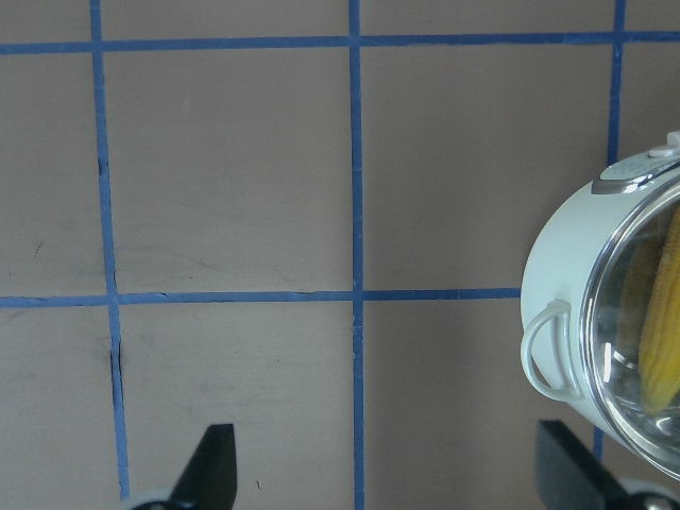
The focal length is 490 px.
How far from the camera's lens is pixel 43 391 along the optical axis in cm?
48.9

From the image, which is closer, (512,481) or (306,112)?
(306,112)

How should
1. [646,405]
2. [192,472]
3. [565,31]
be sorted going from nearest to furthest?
[192,472] → [646,405] → [565,31]

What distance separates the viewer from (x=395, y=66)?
0.454 metres

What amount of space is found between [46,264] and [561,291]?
0.466 m

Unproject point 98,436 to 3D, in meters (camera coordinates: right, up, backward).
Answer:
(-0.248, -0.184, -0.494)

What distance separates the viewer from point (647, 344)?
406mm

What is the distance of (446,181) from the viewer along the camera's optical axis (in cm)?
46.5

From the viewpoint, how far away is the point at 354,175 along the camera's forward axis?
0.465 metres

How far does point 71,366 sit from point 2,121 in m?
0.243

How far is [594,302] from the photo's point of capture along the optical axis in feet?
1.121

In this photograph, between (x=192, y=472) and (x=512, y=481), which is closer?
(x=192, y=472)

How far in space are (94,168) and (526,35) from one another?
423 mm

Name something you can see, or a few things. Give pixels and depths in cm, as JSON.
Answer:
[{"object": "pot", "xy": [563, 267], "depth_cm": 37.7}]

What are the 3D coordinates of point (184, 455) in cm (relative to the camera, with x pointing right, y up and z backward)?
(-16.2, -20.3, -49.5)

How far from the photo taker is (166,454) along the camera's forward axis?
0.495 metres

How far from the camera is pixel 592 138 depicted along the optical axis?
1.510 ft

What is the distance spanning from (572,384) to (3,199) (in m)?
0.526
